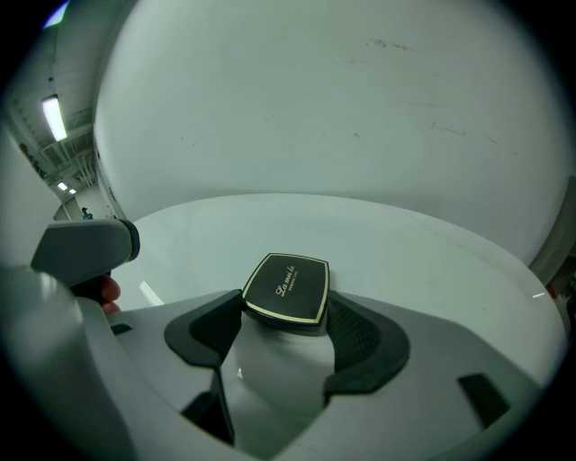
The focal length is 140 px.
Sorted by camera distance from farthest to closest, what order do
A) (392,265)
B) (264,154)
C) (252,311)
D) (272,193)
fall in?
(272,193), (264,154), (392,265), (252,311)

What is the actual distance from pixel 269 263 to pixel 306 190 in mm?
247

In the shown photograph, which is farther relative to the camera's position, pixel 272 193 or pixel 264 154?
pixel 272 193

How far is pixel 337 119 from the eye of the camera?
207mm

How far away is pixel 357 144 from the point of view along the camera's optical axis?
0.222 meters

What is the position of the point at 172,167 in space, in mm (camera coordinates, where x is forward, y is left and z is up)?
(427, 466, 250)

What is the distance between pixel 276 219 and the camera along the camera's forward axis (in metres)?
0.244

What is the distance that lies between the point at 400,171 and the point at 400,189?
0.128 ft

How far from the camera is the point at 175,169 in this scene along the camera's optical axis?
427 millimetres

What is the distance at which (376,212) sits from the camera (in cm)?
22.4

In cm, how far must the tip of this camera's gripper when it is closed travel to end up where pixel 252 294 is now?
2.5

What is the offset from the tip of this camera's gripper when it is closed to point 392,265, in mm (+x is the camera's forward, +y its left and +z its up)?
(41, -143, 7)

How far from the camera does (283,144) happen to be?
0.885ft

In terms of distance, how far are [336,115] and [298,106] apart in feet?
0.249

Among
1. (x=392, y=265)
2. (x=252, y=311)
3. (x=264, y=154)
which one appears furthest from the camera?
(x=264, y=154)

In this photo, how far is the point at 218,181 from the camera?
1.282 ft

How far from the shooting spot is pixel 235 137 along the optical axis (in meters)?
0.290

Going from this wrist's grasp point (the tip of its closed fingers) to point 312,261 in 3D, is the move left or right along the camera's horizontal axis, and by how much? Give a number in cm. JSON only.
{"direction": "right", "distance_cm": 2.8}

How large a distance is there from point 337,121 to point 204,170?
402 mm

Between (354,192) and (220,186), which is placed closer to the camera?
(354,192)

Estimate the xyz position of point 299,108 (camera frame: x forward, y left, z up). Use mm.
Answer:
(216, -23, 239)

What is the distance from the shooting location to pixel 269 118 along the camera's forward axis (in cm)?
24.3

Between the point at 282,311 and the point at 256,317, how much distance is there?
0.019 m

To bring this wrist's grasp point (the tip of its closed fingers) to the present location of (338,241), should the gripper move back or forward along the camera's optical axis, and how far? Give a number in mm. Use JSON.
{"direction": "forward", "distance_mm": 81}

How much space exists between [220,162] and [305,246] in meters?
0.344

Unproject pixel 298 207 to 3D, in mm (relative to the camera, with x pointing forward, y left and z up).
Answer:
(262, -21, 43)

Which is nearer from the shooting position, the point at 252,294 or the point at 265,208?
the point at 252,294
